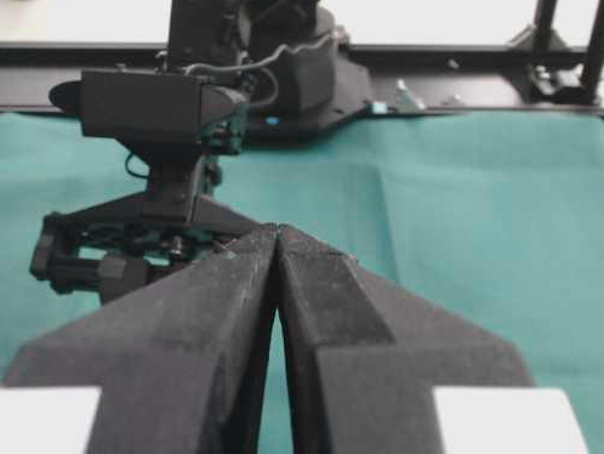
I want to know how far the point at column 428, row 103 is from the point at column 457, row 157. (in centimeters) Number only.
9.5
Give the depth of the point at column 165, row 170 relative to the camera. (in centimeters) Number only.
36.0
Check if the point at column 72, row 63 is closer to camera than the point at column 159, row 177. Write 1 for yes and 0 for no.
0
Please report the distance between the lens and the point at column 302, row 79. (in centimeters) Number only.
63.9
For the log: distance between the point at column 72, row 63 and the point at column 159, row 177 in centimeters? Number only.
44.7
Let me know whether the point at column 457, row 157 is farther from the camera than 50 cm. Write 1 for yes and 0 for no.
1
